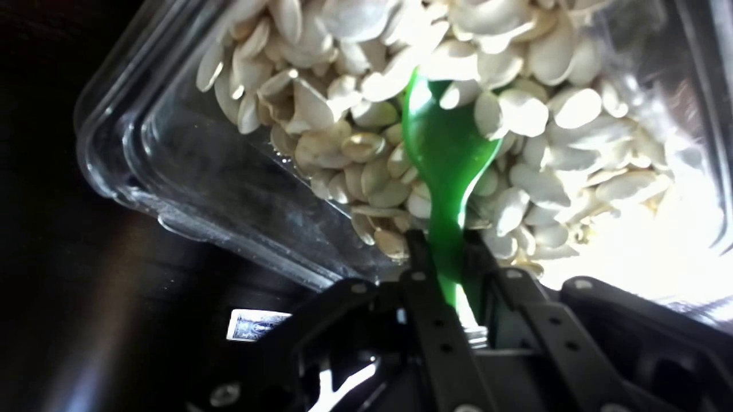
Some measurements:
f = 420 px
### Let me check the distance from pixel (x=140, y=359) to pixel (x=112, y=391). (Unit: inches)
3.2 inches.

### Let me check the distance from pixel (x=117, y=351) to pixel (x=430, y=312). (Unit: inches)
14.9 inches.

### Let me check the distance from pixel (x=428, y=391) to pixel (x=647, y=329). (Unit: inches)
2.5 inches.

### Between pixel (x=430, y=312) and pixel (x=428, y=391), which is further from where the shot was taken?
Pixel (x=430, y=312).

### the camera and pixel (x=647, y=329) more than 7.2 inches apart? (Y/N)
N.

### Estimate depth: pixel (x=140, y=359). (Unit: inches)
15.5 inches.

